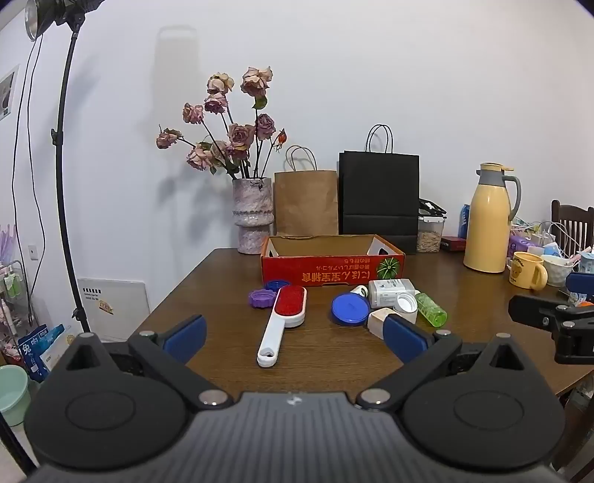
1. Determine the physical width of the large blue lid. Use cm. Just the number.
6.7
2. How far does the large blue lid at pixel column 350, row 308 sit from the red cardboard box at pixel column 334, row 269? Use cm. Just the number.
16.1
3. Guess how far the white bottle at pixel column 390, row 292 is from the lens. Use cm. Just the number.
48.1
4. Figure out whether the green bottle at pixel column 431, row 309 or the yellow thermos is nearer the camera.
green bottle
